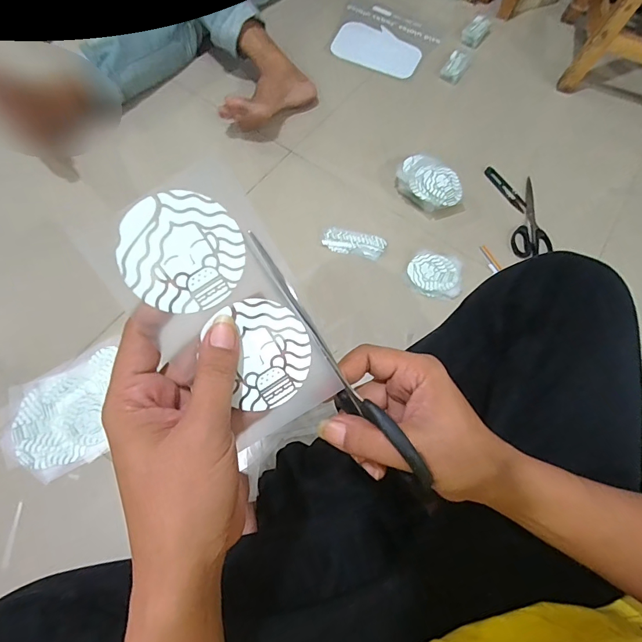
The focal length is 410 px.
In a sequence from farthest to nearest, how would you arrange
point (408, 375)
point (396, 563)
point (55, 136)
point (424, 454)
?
point (55, 136)
point (396, 563)
point (408, 375)
point (424, 454)

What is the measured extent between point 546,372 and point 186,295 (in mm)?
328

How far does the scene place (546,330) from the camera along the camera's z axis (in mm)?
381

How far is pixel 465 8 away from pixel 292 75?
0.617 metres

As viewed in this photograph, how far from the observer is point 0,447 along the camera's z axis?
524 mm

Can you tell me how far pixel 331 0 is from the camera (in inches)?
40.52

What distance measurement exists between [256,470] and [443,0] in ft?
4.016

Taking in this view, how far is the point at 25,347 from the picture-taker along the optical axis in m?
0.580

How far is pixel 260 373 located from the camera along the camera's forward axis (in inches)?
9.92

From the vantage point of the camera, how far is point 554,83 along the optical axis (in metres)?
0.994

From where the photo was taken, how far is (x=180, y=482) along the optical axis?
20.2cm

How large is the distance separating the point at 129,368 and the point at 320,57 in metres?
0.945

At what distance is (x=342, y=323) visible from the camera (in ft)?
2.155

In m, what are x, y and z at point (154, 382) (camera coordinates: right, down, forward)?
(-0.093, 0.034, 0.227)

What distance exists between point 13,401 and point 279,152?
0.600 m

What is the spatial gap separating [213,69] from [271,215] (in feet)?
1.281

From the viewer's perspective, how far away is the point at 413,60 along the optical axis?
0.955 meters

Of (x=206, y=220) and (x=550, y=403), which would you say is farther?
(x=550, y=403)

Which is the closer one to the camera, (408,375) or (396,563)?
(408,375)

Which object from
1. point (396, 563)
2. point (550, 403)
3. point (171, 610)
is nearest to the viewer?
point (171, 610)

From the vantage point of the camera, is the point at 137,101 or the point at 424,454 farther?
the point at 137,101

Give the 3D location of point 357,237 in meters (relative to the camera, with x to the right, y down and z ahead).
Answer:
(0.065, -0.148, 0.726)

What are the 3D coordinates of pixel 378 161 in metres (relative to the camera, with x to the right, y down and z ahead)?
(0.115, -0.317, 0.814)
